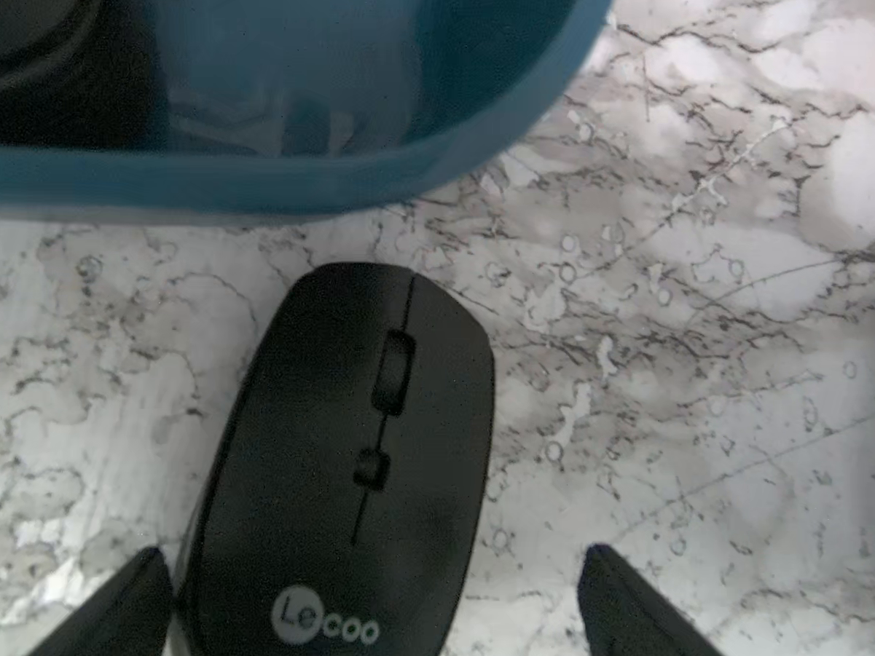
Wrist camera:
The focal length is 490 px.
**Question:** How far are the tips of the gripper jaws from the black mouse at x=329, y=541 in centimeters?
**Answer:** 1.4cm.

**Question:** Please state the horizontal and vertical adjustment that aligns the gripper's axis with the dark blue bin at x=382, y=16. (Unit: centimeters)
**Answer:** Left 0.2cm; up 9.4cm.

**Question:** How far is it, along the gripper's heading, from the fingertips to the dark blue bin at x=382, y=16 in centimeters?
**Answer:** 8.8cm.

